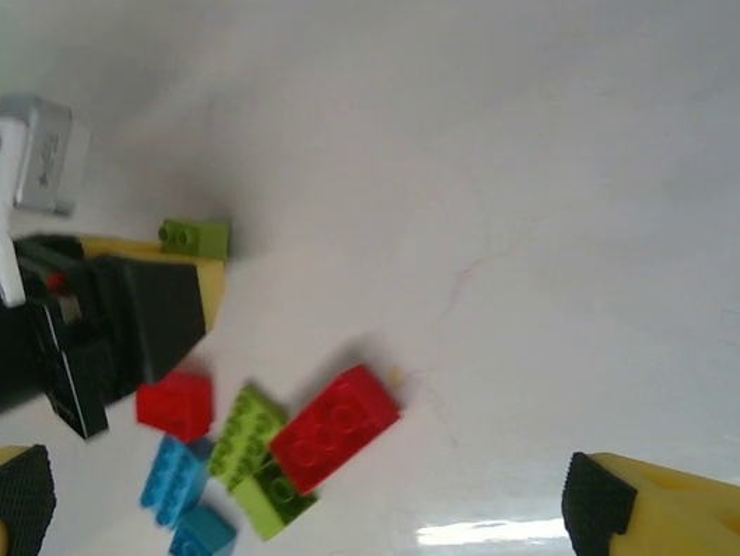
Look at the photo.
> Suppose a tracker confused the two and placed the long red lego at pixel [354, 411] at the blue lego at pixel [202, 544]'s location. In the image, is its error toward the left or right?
left
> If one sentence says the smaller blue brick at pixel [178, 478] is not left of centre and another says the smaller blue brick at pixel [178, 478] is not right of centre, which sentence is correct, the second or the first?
the second
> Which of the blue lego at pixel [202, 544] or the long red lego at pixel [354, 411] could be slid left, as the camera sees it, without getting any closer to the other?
the blue lego
